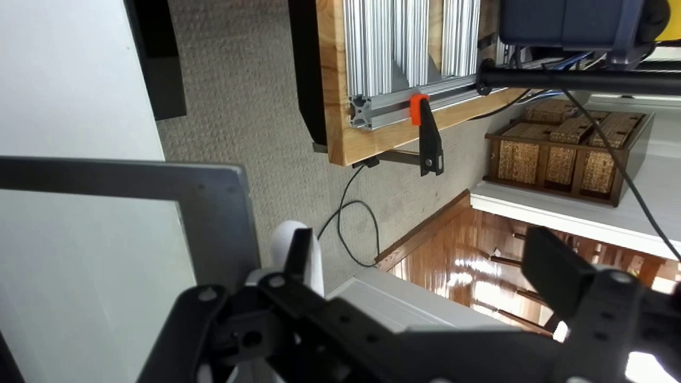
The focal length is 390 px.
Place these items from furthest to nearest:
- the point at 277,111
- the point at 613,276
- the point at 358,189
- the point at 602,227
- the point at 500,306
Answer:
1. the point at 500,306
2. the point at 602,227
3. the point at 358,189
4. the point at 277,111
5. the point at 613,276

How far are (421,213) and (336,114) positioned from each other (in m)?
1.706

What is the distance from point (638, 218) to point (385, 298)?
1477mm

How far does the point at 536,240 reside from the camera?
0.147 m

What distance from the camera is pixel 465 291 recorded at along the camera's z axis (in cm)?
275.7

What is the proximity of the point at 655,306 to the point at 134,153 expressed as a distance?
0.929ft

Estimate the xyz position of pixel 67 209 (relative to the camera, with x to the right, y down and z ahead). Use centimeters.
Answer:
(-14.9, 0.9, 21.2)

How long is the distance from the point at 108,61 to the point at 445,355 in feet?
0.853

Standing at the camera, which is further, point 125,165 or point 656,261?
point 656,261

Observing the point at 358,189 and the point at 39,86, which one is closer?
the point at 39,86

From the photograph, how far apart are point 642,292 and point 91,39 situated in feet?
0.959

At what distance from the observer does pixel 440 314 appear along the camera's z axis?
1582 millimetres

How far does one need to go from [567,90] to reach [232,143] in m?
0.898

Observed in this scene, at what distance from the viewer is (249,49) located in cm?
114.1

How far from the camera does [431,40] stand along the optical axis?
525 millimetres

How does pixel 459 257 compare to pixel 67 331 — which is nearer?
pixel 67 331

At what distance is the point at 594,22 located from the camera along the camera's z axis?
0.527 meters

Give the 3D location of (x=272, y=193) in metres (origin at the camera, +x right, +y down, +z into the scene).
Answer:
(-0.241, -0.001, 1.330)

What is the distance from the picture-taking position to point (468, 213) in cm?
249.9

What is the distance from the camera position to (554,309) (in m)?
0.135

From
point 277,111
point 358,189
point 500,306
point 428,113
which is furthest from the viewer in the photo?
point 500,306

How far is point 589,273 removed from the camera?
0.397 ft

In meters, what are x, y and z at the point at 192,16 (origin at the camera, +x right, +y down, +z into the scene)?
(-0.390, -0.459, 1.009)
